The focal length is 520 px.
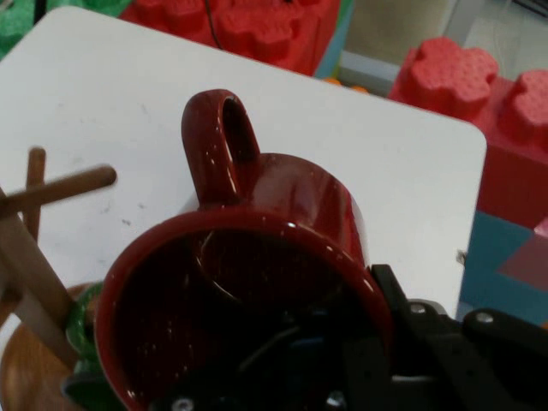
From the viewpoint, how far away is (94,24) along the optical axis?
0.705 m

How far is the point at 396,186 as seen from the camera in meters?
0.592

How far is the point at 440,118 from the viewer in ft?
2.157

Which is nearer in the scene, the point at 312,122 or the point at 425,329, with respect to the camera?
the point at 425,329

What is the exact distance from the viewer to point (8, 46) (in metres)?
1.063

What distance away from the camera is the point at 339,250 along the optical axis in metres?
0.132

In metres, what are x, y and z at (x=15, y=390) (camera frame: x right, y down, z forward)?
(-0.212, 0.153, 0.428)

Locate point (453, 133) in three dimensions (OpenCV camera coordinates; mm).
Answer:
(221, -89, 645)

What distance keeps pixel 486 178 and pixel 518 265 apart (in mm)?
279

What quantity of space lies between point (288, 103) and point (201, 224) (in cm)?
53.8

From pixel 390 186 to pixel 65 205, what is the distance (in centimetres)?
35.4

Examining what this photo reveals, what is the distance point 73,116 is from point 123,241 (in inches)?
7.23

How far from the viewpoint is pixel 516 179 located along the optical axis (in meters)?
0.839

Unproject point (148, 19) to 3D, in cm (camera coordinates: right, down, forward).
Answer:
(-20.0, -29.5, 83.0)

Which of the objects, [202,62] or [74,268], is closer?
[74,268]

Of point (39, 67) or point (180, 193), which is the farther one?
point (39, 67)

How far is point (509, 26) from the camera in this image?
1.690 metres

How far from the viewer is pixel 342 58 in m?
1.389

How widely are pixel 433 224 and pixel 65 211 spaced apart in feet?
1.284

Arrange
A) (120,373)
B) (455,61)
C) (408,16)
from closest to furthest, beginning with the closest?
(120,373) → (455,61) → (408,16)

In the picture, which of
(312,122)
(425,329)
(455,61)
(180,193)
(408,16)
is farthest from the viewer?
(408,16)

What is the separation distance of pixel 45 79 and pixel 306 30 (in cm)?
41.6

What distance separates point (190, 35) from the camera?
83.4 centimetres
